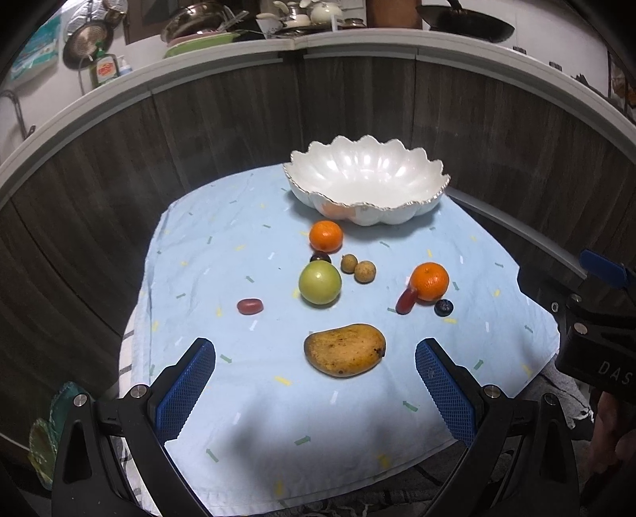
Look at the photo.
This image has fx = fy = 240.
**If I want to set a napkin beside the blueberry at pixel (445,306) on the side facing the green apple, which side of the blueberry is that in the image, right or left?**
Left

**Exchanging the green apple with the blueberry, does the green apple travel toward the image's right or left side?**
Right

